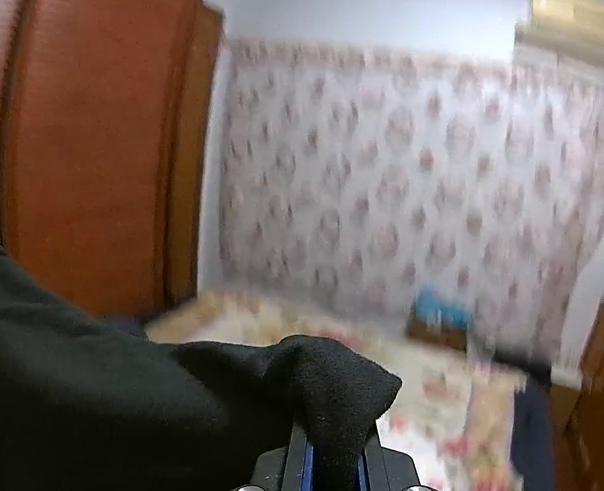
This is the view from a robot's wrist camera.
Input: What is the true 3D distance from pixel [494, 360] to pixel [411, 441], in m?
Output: I get 1.248 metres.
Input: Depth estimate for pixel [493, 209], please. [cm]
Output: I'd say 195.9 centimetres.
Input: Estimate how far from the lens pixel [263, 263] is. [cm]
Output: I'd estimate 248.5 centimetres.
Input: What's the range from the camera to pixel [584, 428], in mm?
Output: Estimated at 1383 millimetres.
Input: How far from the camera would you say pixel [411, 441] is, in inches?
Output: Somewhere near 32.4 inches.
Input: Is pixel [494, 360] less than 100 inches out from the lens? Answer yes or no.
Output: yes
